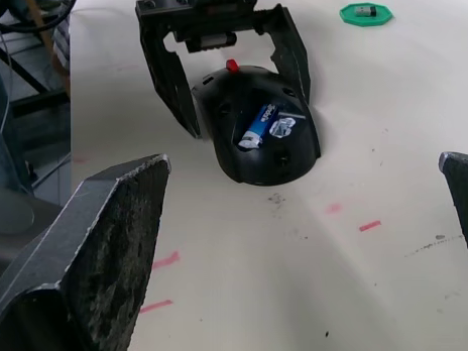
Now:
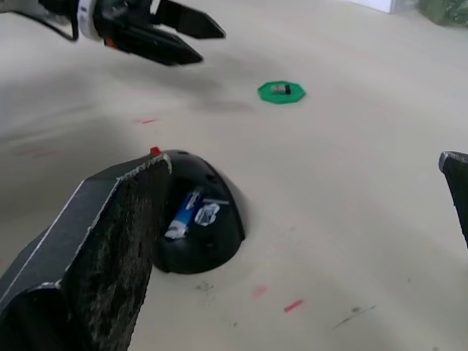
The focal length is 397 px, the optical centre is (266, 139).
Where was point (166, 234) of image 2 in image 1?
[240, 143]
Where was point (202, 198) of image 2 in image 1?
[277, 111]
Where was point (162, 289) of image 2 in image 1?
[235, 197]
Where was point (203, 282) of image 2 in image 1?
[275, 195]
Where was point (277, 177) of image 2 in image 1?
[358, 99]
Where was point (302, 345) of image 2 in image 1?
[375, 264]
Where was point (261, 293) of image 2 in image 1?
[335, 210]
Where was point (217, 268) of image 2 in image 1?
[290, 183]
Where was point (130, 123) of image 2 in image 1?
hidden
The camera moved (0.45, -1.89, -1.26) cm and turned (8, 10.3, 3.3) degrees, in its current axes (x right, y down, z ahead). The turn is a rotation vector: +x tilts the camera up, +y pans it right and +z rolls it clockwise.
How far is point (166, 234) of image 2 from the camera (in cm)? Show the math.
Same point in image 1: (240, 143)
Lens distortion: small
With the camera's turn undone = (240, 143) rotated by (-8, -10.3, -3.3) degrees = (168, 204)
Disparity in y = 204 - 234 = -30 px
Pixels from centre = 204 - 139 = 65 px
Depth = (focal length * move down - pixels from centre * move ahead) / disparity = (397 * (-1.89) - 65 * (-1.26)) / (-30) = (-750.33 - (-81.9)) / (-30) = -668.43 / (-30) = 22.3 cm
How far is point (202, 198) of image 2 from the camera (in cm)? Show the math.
Same point in image 1: (277, 111)
Lens distortion: small
With the camera's turn undone = (277, 111) rotated by (-8, -10.3, -3.3) degrees = (205, 168)
Disparity in y = 168 - 198 = -30 px
Pixels from centre = 168 - 139 = 29 px
Depth = (focal length * move down - pixels from centre * move ahead) / disparity = (397 * (-1.89) - 29 * (-1.26)) / (-30) = (-750.33 - (-36.54)) / (-30) = -713.79 / (-30) = 23.8 cm
